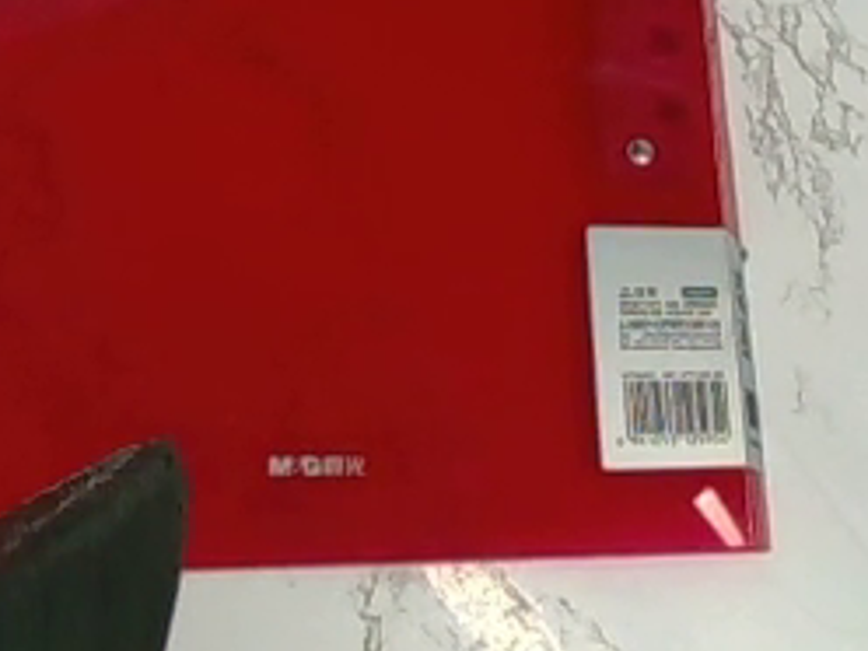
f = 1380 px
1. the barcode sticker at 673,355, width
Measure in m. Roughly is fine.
0.04 metres.
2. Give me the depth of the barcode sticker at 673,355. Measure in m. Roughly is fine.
0.39 metres.
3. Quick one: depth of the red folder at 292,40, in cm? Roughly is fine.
39 centimetres.
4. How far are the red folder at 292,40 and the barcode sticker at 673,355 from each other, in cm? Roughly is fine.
14 centimetres.
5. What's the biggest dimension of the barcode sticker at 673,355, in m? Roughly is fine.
0.07 metres.
